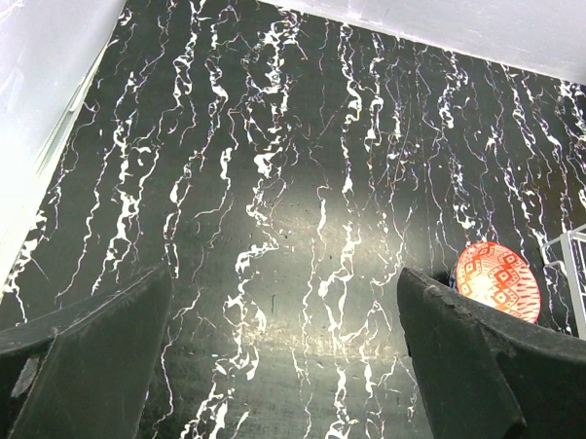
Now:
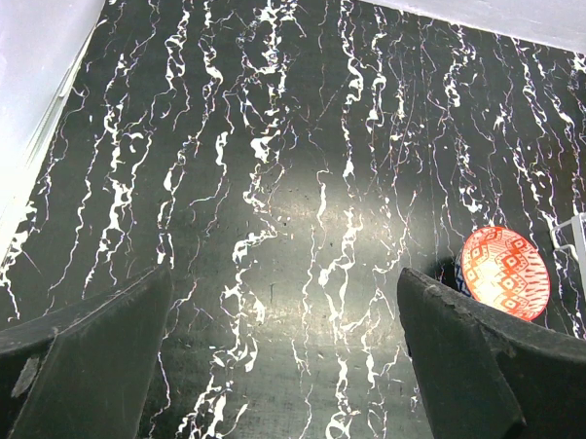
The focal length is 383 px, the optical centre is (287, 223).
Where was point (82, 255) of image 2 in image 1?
[89, 263]
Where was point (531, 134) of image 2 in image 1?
[521, 155]
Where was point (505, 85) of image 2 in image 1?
[496, 108]
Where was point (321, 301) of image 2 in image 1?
[321, 311]
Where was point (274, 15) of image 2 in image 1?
[277, 38]
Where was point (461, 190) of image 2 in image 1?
[455, 207]
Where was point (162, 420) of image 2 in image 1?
[164, 426]
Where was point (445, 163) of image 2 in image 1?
[439, 181]
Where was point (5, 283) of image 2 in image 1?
[13, 290]
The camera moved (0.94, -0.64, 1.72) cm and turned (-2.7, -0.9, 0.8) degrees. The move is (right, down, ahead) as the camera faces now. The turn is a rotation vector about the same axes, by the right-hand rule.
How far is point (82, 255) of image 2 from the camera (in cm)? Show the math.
Match in image 1: (89, 263)
Lens distortion: small
Without the rotation = (89, 263) rotated by (2.7, 0.9, -0.8) degrees = (98, 247)
Disparity in x = 98 - 82 = 16 px
Pixels from centre = 98 - 287 = -189 px
Depth = (focal length · move right - pixels from centre · move ahead) / disparity = (383 · 0.94 - (-189) · 1.72) / 16 = (360.02 - (-325.08)) / 16 = 685.1 / 16 = 42.8 cm
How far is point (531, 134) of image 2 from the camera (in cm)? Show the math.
Match in image 1: (521, 155)
Lens distortion: small
Without the rotation = (521, 155) rotated by (2.7, 0.9, -0.8) degrees = (531, 132)
Disparity in y = 132 - 134 = -2 px, too small to triangulate
Depth by eye ≈ 62.9 cm
